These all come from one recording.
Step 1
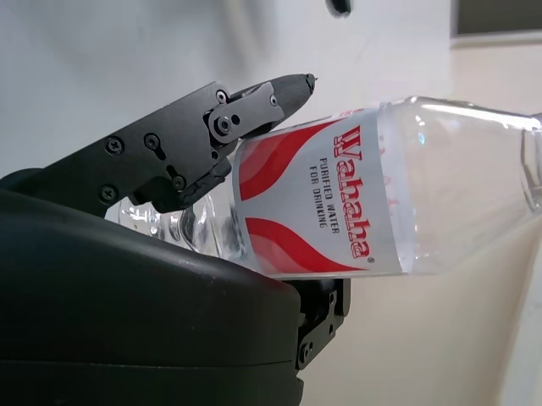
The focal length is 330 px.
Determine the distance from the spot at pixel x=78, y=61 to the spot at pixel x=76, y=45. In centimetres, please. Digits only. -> 0.9
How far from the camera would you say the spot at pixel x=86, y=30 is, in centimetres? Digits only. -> 20.1
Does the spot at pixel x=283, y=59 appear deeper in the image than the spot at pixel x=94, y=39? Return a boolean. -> True
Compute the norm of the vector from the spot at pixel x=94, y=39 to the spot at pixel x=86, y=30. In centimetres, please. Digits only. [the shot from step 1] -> 0.6
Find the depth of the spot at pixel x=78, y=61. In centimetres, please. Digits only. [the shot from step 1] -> 20.2
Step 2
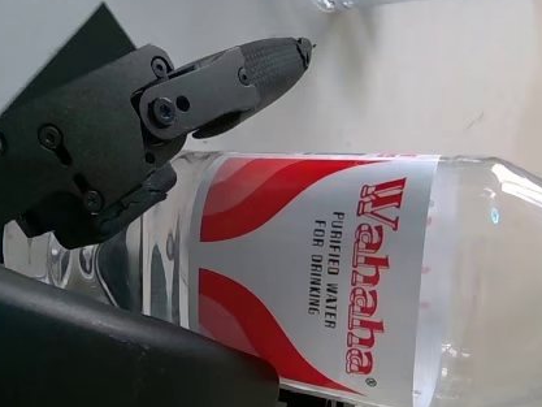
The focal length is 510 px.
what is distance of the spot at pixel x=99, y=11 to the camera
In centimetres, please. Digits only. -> 17.7
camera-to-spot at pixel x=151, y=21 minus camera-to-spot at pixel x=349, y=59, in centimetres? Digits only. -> -12.3
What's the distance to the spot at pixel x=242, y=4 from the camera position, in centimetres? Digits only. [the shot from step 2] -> 23.8
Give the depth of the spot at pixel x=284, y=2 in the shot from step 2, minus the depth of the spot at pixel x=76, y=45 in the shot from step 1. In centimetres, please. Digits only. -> 6.4
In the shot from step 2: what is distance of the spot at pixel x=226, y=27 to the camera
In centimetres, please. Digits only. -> 23.0
